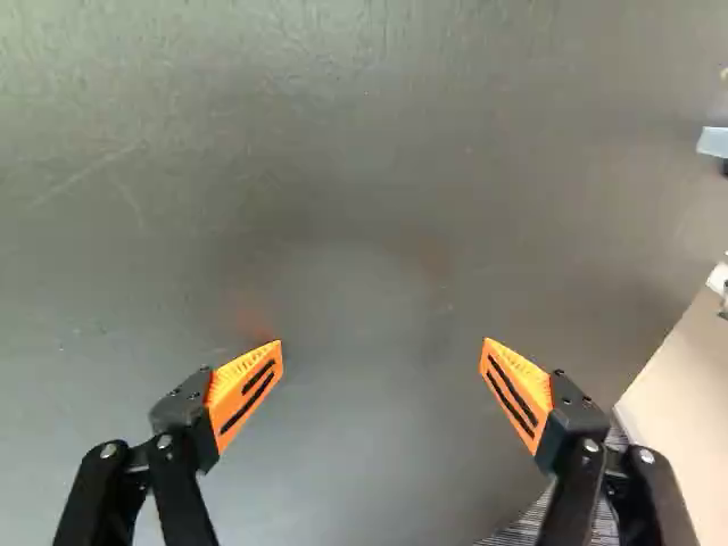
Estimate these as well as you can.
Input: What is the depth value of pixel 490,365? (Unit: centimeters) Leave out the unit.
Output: 17.2
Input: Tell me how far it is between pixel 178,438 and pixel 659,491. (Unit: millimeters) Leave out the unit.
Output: 170
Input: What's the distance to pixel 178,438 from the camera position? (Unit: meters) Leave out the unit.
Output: 0.103
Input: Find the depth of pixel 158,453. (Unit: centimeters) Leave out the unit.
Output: 9.7
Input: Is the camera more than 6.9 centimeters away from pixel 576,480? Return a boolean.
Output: True
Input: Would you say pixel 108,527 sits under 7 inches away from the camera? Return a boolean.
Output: True
